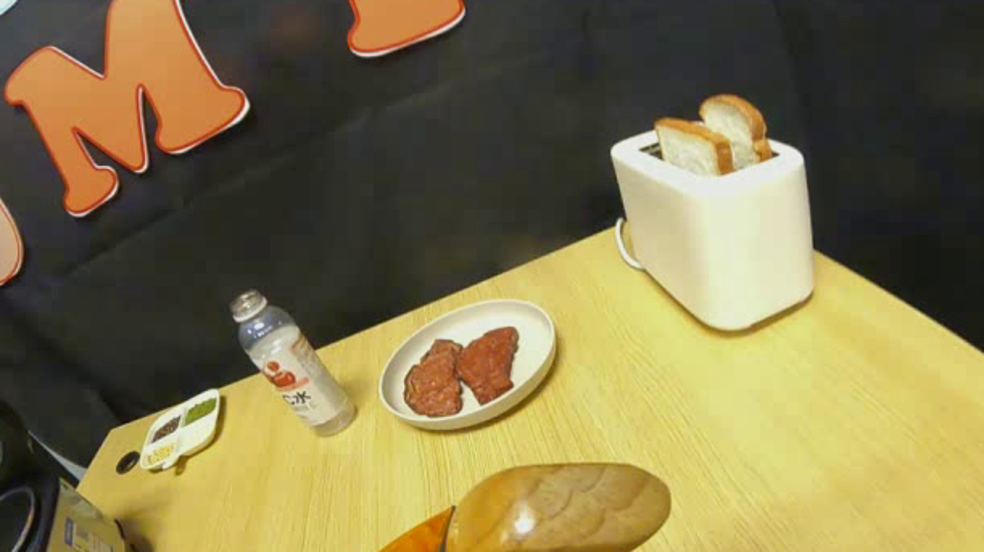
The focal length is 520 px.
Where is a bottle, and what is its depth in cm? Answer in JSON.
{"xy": [272, 340], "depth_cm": 50.1}
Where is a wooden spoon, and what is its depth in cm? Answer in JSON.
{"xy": [522, 549], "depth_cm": 7.9}
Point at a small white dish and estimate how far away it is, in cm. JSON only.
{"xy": [509, 311], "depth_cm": 60.9}
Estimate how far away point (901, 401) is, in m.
0.293
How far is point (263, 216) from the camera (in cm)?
70.3
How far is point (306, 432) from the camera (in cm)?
58.9
